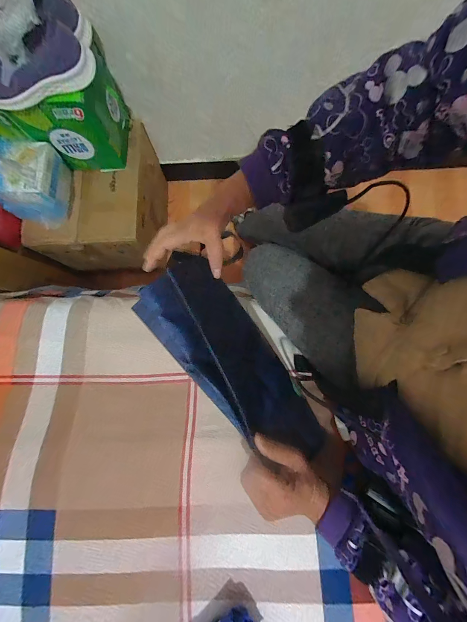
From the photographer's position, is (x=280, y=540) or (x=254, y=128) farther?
(x=254, y=128)

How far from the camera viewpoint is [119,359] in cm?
50.9

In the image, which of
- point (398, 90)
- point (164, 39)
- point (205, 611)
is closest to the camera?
point (398, 90)

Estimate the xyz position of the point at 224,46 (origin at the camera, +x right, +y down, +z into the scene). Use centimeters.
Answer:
(-2.2, -64.6, 63.5)

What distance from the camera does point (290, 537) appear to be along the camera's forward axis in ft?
1.346

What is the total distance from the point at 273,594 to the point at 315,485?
0.787 ft

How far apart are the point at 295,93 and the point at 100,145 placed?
55.7 centimetres

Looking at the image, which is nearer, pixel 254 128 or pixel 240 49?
pixel 240 49

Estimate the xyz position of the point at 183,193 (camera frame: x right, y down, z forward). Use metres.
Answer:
(-0.214, -0.500, 1.111)

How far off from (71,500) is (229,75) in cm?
100.8

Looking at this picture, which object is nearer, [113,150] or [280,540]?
[280,540]

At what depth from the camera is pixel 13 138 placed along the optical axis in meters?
0.637

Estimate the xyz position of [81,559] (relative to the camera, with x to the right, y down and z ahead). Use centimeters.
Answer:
(-23.8, 38.8, 40.7)

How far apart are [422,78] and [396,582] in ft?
1.593

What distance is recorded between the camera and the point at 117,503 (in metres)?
0.424

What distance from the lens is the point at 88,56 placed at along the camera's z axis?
1.716 feet

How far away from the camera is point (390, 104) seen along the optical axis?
232 millimetres

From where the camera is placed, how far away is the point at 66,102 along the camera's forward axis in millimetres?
543

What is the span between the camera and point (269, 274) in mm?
481

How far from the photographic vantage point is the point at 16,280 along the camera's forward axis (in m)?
0.680

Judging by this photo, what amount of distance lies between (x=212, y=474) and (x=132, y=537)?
156 millimetres

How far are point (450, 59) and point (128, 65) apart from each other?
2.504ft

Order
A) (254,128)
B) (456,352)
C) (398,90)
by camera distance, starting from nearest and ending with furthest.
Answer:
(456,352) → (398,90) → (254,128)
